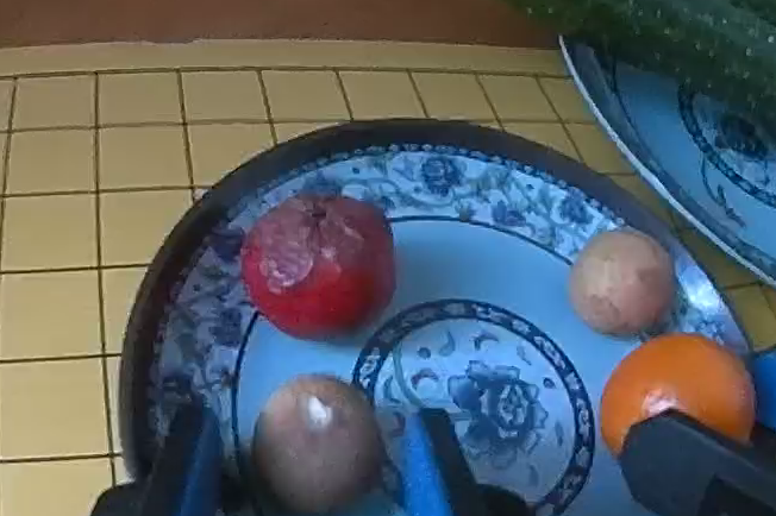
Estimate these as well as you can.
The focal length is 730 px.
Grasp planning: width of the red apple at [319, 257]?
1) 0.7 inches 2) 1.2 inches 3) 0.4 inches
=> 2
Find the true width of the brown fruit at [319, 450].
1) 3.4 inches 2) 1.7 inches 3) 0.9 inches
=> 3
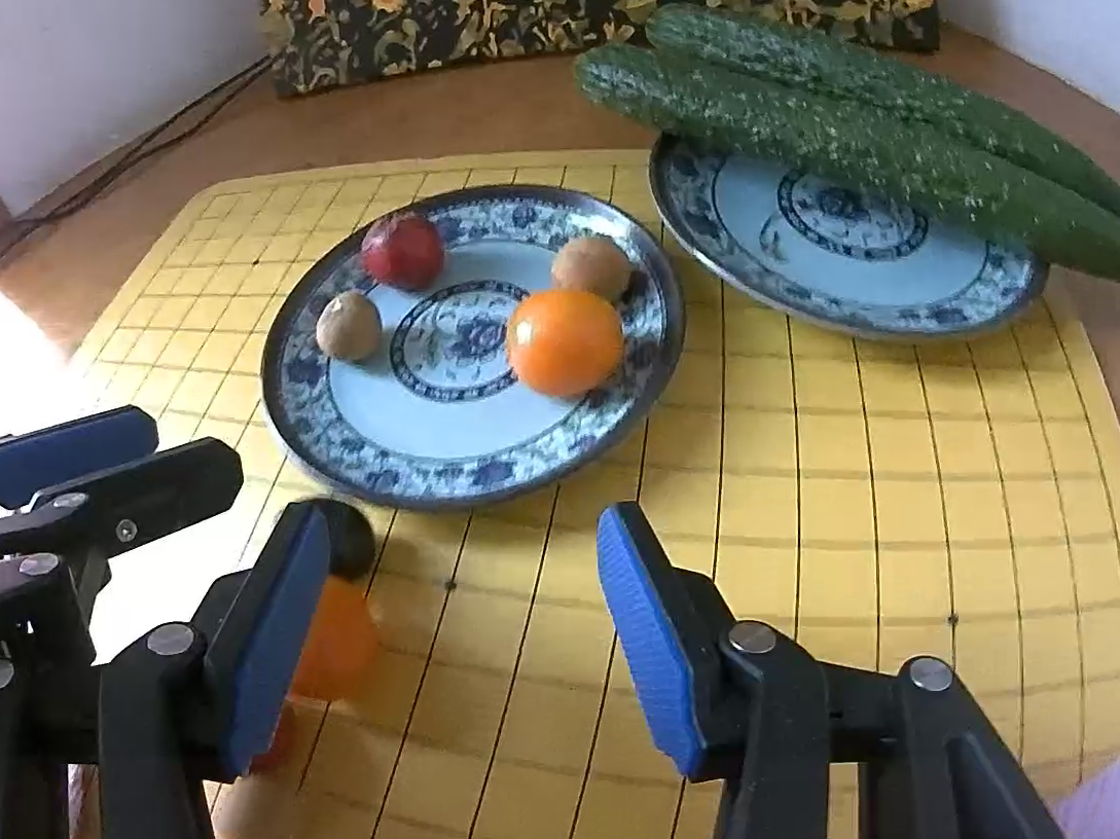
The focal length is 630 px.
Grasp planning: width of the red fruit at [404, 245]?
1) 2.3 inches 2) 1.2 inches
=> 2
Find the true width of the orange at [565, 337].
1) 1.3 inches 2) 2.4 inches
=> 1
